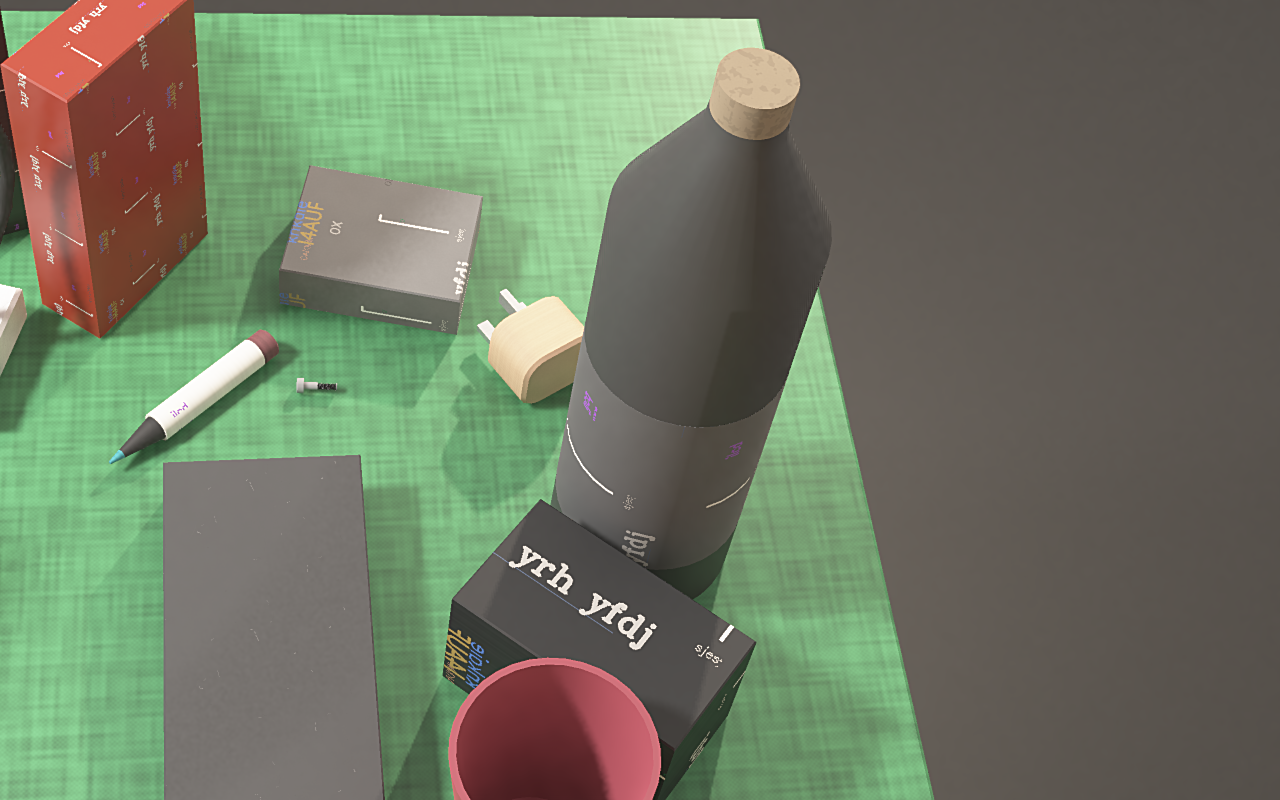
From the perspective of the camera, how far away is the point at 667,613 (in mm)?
843

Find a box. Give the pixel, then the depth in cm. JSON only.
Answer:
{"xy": [601, 627], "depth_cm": 83.5}

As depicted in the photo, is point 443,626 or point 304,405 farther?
point 304,405

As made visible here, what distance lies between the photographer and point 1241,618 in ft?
6.80

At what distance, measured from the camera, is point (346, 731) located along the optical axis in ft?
2.75

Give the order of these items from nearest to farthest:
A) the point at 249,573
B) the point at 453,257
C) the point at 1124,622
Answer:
the point at 249,573
the point at 453,257
the point at 1124,622

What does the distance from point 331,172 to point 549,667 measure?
344 mm

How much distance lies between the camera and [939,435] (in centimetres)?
215.6

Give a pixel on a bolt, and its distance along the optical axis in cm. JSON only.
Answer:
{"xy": [313, 386], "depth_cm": 96.7}

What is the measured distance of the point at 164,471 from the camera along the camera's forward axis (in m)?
0.90

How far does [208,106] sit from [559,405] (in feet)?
0.87

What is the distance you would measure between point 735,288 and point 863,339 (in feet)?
4.92

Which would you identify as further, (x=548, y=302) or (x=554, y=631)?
(x=548, y=302)

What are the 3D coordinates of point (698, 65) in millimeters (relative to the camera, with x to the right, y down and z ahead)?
(34, -193, 1138)

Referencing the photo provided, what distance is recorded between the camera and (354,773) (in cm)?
82.7

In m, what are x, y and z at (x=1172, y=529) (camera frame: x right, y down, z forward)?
(0.575, 0.140, 2.127)

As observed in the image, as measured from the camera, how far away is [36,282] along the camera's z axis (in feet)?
3.23

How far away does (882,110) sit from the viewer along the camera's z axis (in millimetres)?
2432

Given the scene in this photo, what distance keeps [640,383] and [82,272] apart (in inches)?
12.07
